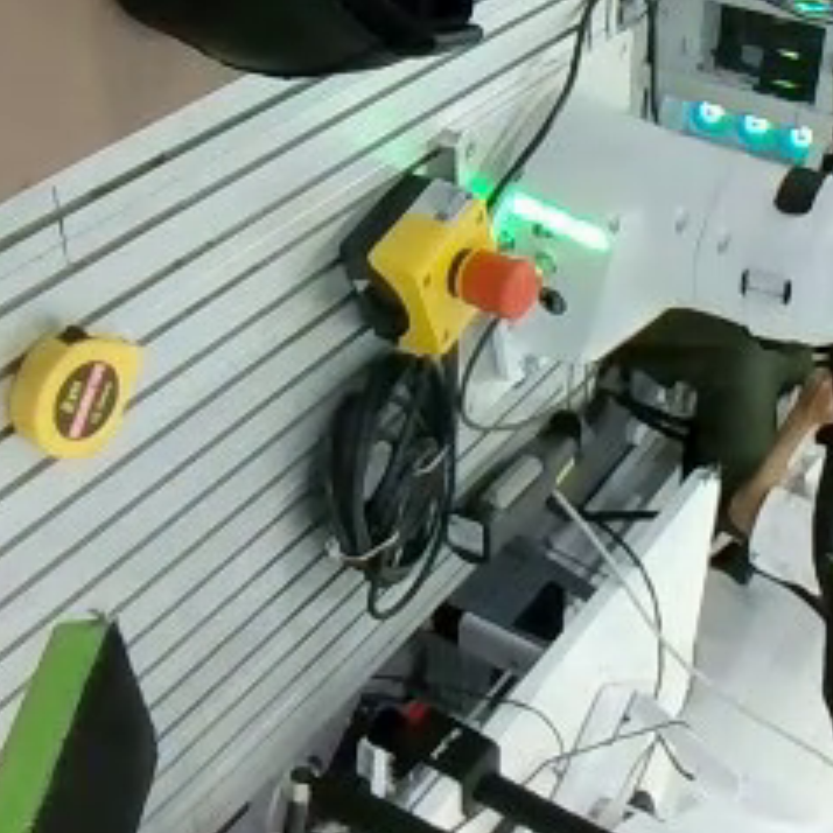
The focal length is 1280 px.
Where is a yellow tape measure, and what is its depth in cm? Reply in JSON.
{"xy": [64, 400], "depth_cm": 55.9}
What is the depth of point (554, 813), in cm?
88.8
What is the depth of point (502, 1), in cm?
81.1
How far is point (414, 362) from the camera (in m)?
0.813
